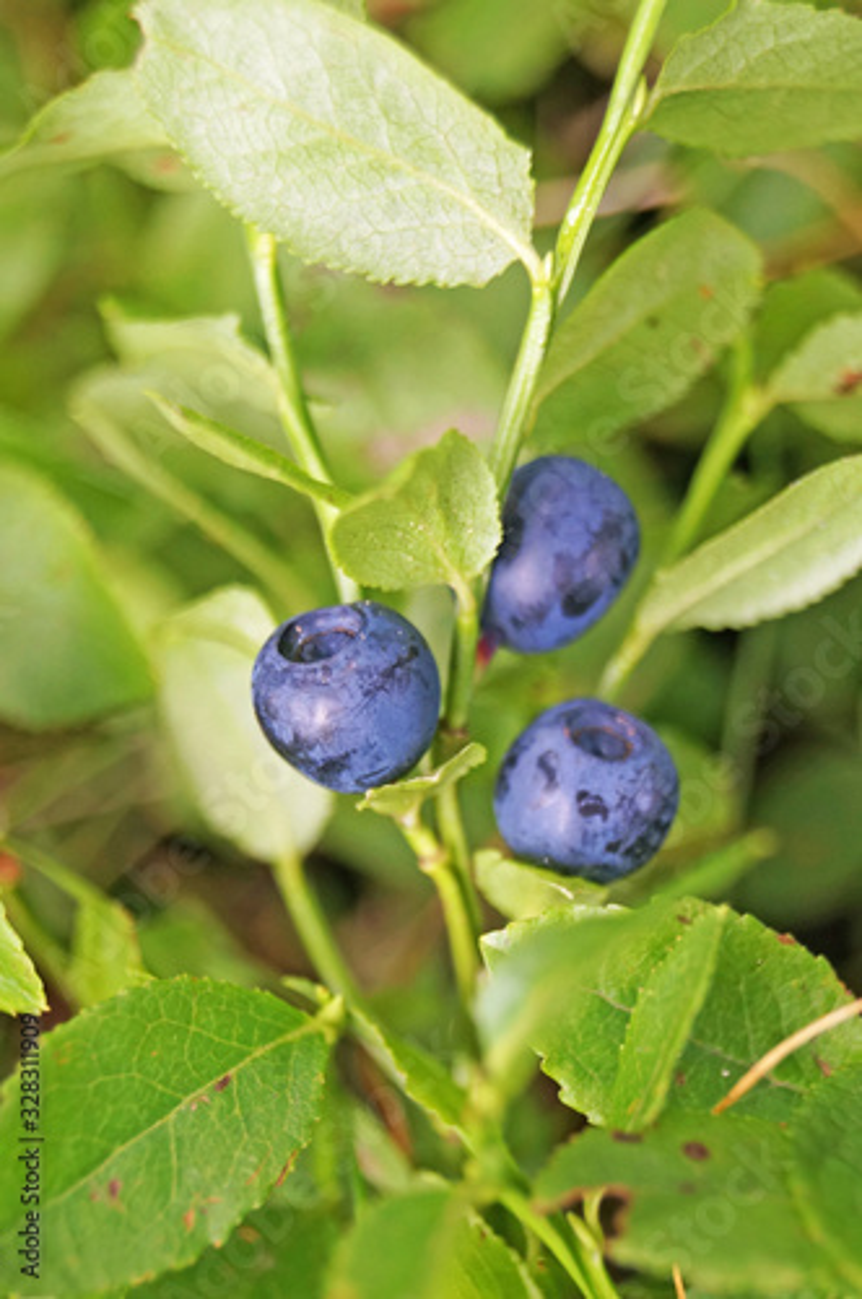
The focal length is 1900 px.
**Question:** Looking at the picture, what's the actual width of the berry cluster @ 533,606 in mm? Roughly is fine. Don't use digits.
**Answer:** Eighteen millimetres.

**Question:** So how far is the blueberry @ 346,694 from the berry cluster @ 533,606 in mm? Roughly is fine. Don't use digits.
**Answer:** Thirteen millimetres.

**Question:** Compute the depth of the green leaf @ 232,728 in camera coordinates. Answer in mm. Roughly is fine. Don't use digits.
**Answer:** One hundred one millimetres.

